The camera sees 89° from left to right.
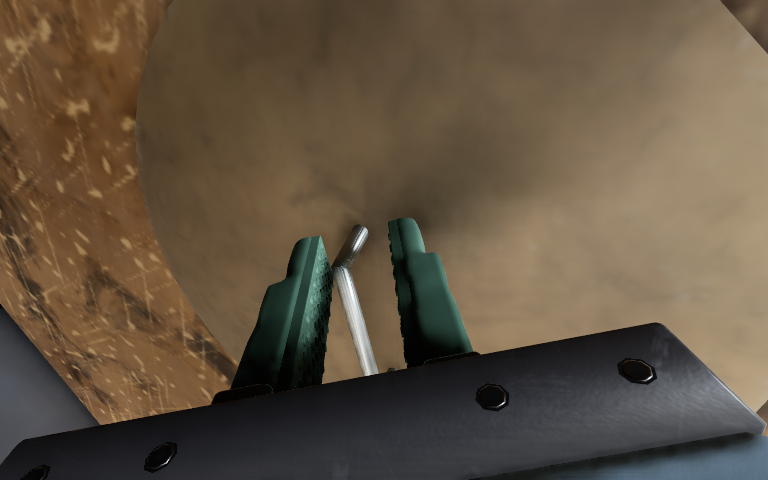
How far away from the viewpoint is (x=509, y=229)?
14.8 cm

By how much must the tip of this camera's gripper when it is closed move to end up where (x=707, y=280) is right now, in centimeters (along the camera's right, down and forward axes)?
(12.1, 1.0, -1.7)

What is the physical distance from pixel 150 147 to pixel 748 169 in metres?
0.25

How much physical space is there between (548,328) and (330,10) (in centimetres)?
14.8

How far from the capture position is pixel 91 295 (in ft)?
1.28

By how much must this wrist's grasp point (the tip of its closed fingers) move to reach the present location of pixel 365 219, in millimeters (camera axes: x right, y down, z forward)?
(1, -13, 17)

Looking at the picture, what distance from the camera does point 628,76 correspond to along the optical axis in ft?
0.38

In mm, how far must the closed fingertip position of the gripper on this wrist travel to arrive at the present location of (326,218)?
33

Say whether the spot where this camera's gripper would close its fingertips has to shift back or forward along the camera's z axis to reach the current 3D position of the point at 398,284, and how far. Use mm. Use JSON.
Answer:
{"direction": "back", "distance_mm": 43}

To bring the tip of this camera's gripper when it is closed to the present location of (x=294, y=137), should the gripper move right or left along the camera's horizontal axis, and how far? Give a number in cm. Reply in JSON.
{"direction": "left", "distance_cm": 2.8}

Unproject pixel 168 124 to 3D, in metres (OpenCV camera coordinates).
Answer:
(-0.107, -0.057, 0.195)

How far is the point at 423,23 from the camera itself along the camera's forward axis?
0.417 ft

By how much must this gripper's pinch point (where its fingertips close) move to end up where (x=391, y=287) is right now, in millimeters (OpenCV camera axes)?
(13, 18, 31)

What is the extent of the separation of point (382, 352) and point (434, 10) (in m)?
0.16

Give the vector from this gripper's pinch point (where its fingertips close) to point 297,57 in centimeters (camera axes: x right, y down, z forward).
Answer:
(-2.3, -7.3, -0.5)

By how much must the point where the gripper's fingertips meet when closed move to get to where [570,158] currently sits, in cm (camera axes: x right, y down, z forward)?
(7.1, -3.1, -2.3)

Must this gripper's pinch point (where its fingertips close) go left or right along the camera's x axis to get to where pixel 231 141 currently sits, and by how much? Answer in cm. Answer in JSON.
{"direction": "left", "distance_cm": 6.0}

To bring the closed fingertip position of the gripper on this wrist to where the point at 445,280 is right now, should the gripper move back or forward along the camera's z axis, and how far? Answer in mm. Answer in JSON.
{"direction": "back", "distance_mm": 46}

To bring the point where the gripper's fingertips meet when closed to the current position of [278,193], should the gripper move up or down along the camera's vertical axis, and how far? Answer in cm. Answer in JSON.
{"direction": "up", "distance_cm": 2.5}

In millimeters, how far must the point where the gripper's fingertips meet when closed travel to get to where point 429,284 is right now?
52
